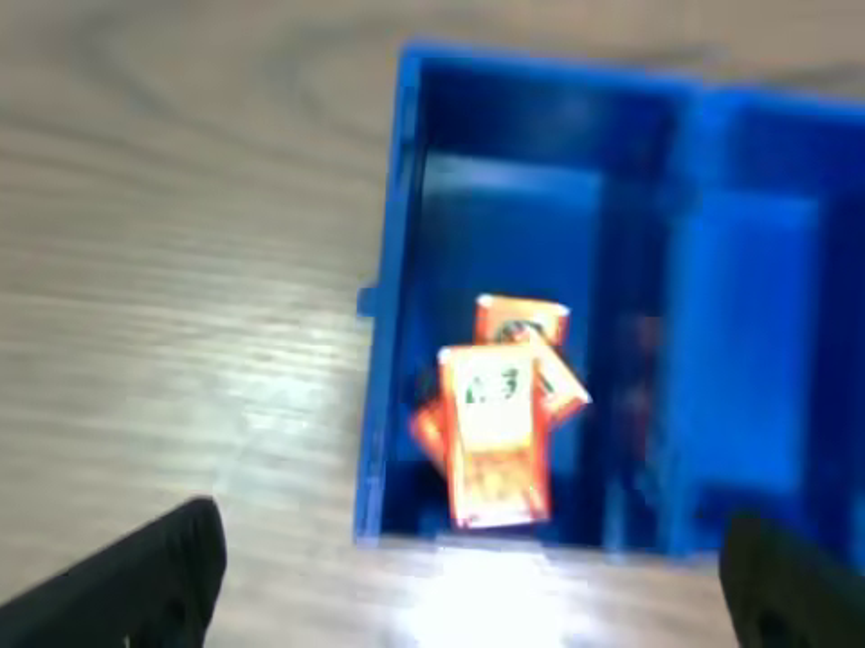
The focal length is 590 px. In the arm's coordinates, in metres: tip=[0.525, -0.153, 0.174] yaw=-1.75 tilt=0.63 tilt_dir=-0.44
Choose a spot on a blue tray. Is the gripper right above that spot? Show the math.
Blue tray: at (786, 243)
Going straight down, the gripper lands at: (413, 456)
Offset right in the picture ~ 0.175 m
Offset up in the picture ~ 0.103 m
Picture right, in the arm's axes = (cos(yaw), sin(yaw)) = (cos(-1.75), sin(-1.75)) = (-0.178, -0.984)
Picture up, in the arm's axes = (-sin(yaw), cos(yaw)) = (0.984, -0.178)
Move = offset right * picture right + offset up * picture up = 0.175 * (-0.178, -0.984) + 0.103 * (0.984, -0.178) = (0.070, -0.191) m
Goal = tip + move = (0.525, -0.153) + (0.070, -0.191) = (0.595, -0.344) m
Length of the move = sqrt(0.070**2 + (-0.191)**2) = 0.203 m
Lined up (within 0.02 m)? 0.203 >= 0.02, so no
